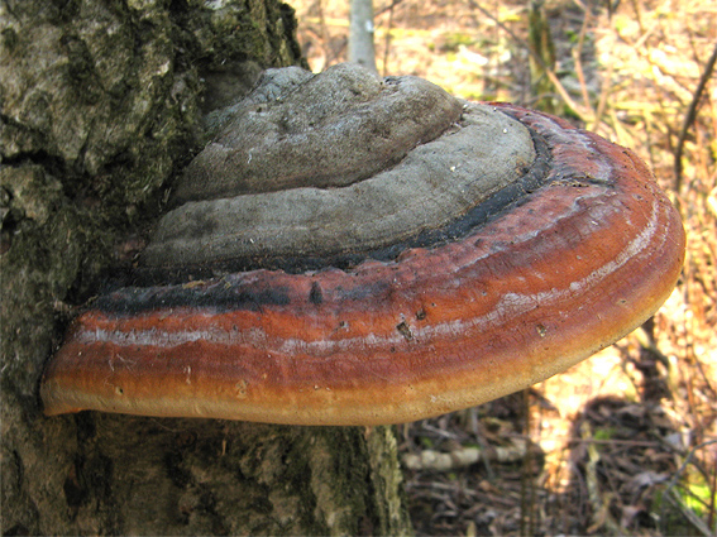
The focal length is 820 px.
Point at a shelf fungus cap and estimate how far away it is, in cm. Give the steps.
Location: (374, 262)
Opposite edges: (71, 327), (668, 201)
Span in the image = sqrt((668 - 71)^2 + (327 - 201)^2) = 610 px
Physical span ≈ 18.0 cm
Depth = focal length * physical span / span in the image = 820 * 18.0 / 610 = 24.2 cm
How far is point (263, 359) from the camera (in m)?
0.225
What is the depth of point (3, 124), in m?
0.240
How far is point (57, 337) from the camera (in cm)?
25.8
